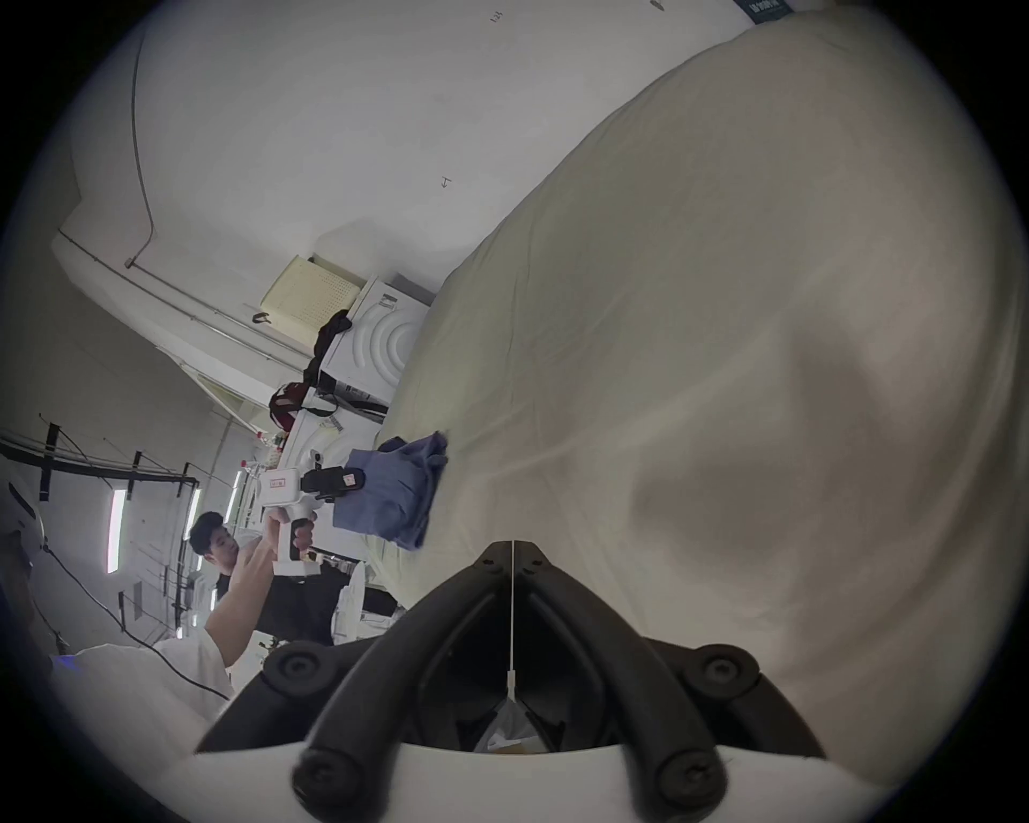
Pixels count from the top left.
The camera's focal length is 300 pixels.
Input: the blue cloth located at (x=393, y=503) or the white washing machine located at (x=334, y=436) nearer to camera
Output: blue cloth
